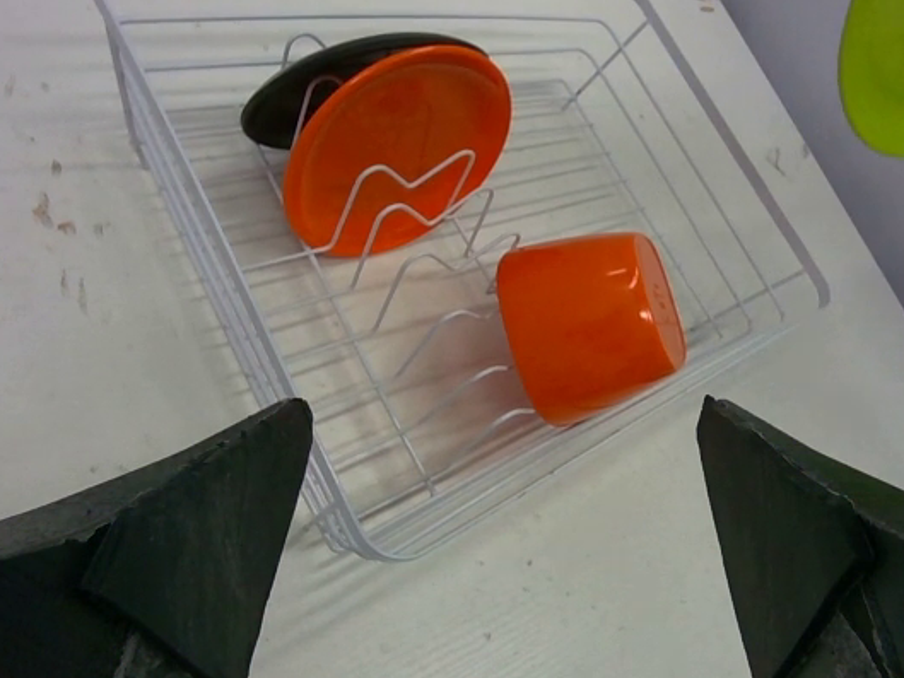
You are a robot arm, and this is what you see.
Q1. hey, quick one: which side does the orange cup need to scoot toward to be centred horizontally in the picture?
A1. left

Q2. To reach the orange cup, which vertical direction in the picture must the orange plate located at (426, 105) travel?
A2. down

Q3. I need the black plate located at (270, 115) at the orange plate located at (426, 105). Do I move it left or right in the picture?
A3. right

